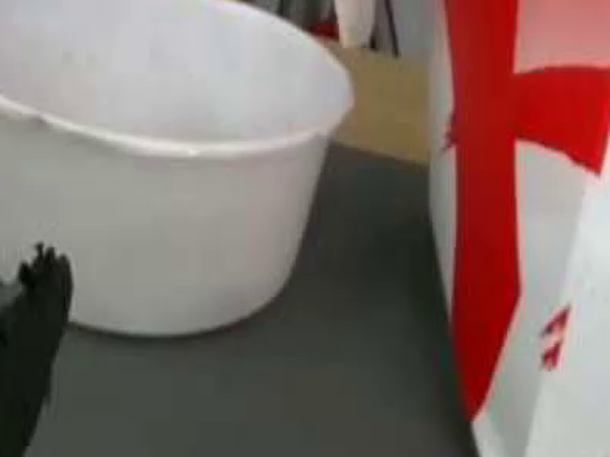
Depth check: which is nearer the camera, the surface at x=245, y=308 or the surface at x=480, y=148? The surface at x=480, y=148.
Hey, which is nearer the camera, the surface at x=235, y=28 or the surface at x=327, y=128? The surface at x=327, y=128.
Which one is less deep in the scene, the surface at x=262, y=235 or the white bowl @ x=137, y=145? The white bowl @ x=137, y=145.
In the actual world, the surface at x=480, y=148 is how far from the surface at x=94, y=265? 0.188m.
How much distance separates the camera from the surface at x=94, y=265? 0.369m.
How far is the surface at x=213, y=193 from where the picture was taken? 0.359m.
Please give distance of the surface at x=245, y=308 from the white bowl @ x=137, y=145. 0.108m.
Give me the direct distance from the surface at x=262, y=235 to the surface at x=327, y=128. 0.054m.
